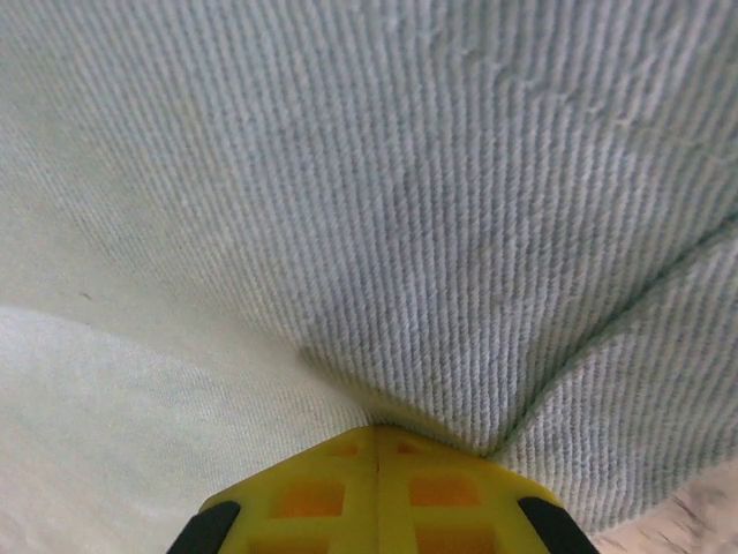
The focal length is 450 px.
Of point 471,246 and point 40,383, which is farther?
point 40,383

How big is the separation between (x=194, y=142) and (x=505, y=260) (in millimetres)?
48

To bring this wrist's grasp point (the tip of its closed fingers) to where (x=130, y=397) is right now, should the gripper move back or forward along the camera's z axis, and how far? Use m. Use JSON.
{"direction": "forward", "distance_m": 0.029}

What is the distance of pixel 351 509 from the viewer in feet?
0.200

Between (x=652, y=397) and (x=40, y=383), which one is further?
(x=40, y=383)

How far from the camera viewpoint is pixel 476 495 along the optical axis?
6.7 centimetres

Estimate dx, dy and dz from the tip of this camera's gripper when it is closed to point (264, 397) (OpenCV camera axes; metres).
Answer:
(-0.026, -0.008, 0.008)

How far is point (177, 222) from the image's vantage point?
75 millimetres

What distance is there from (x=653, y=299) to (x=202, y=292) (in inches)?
2.87

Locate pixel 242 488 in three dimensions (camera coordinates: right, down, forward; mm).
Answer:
(-19, 32, 67)

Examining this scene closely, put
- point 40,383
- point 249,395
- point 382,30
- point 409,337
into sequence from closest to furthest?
point 382,30 → point 409,337 → point 249,395 → point 40,383

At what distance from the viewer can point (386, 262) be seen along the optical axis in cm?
6.8

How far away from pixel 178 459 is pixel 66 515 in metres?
0.111

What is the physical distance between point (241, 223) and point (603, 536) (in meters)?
0.088

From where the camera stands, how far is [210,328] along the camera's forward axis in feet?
0.299

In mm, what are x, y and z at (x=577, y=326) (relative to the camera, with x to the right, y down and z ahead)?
(30, 7, 65)

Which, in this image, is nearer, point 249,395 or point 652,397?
point 652,397

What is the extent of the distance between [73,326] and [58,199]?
0.146ft

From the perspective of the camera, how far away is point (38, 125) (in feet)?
0.238

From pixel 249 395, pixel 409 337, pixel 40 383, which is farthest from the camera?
pixel 40 383

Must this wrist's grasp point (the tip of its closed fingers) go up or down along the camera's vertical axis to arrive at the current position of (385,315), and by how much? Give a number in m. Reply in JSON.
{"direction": "up", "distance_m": 0.029}

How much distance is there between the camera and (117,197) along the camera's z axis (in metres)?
0.077

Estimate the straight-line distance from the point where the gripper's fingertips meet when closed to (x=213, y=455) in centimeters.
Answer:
5.8

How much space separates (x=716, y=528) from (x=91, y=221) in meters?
0.120

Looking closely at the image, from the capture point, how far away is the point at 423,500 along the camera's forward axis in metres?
0.071

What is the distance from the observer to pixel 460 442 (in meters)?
0.081

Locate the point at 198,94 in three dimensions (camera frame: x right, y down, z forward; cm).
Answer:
(-2.4, -2.5, 6.2)
